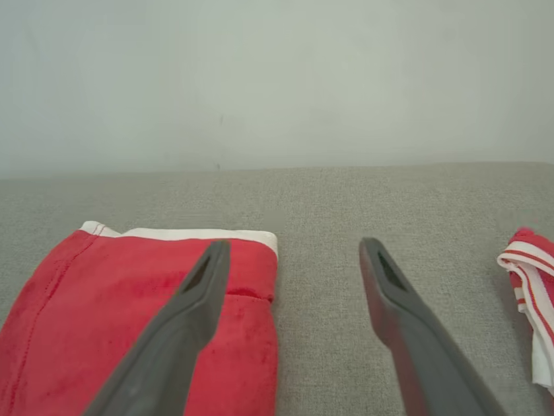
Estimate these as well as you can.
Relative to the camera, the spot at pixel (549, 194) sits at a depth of 0.33 metres.
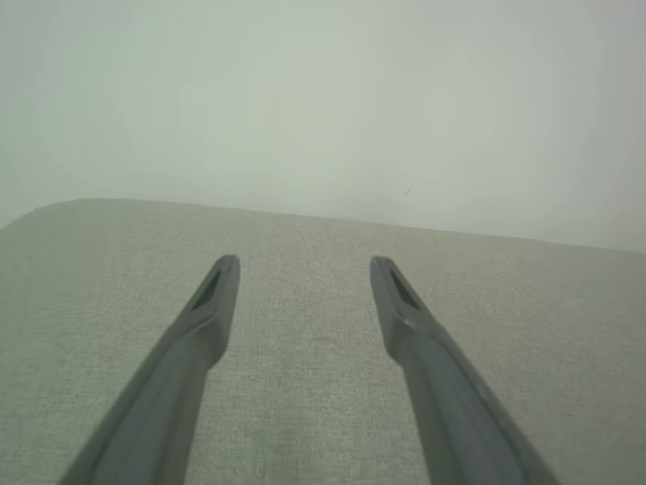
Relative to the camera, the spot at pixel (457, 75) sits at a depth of 0.58 metres.
